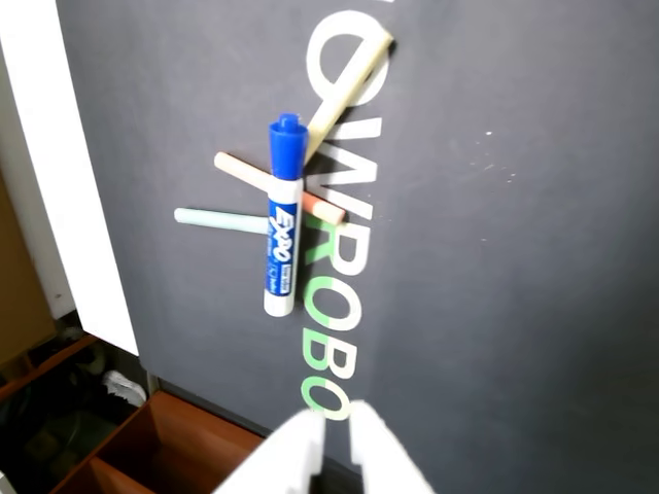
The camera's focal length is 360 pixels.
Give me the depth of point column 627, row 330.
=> 158 millimetres
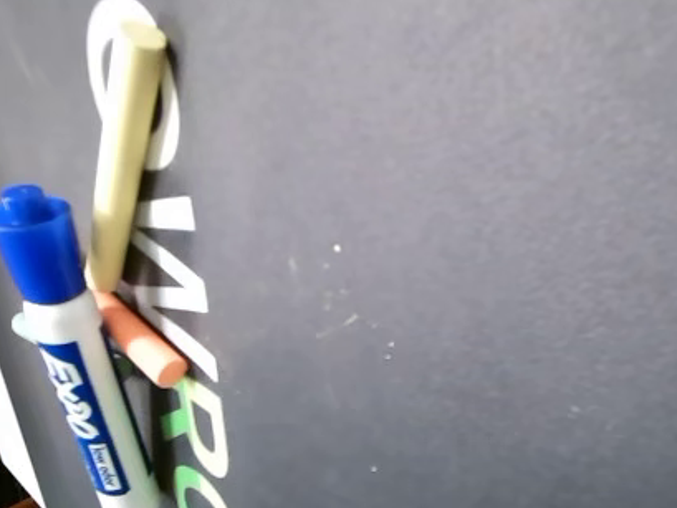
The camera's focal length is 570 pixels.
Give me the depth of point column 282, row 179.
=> 114 millimetres
